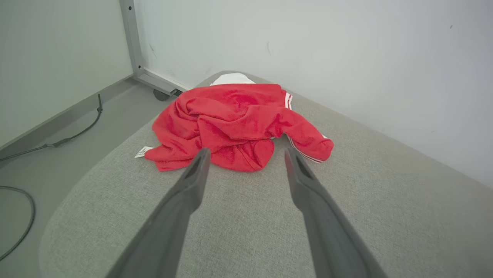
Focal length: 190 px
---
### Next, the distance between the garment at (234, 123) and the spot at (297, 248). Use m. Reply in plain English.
0.17 m

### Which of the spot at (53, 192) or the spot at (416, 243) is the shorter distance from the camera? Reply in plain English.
The spot at (416, 243) is closer.

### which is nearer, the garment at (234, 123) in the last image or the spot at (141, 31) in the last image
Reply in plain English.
The garment at (234, 123) in the last image.

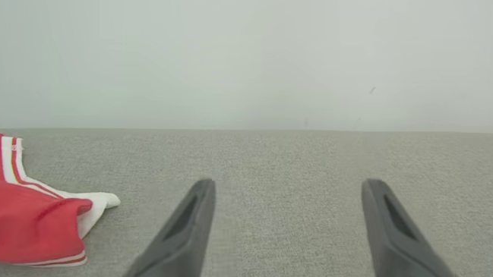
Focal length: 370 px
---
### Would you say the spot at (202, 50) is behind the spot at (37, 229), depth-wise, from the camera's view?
Yes

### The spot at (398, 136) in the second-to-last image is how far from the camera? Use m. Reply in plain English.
I'd say 0.58 m.

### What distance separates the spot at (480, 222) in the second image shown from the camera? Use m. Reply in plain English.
The spot at (480, 222) in the second image shown sits about 0.29 m away.

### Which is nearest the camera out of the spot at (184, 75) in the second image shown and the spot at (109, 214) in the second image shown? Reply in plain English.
The closer one is the spot at (109, 214) in the second image shown.

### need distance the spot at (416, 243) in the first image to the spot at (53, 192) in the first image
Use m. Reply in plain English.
Straight line: 0.82 m.

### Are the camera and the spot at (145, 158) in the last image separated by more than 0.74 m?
No

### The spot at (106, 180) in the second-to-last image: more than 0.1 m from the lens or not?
Yes

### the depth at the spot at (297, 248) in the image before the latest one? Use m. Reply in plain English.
0.22 m or so.

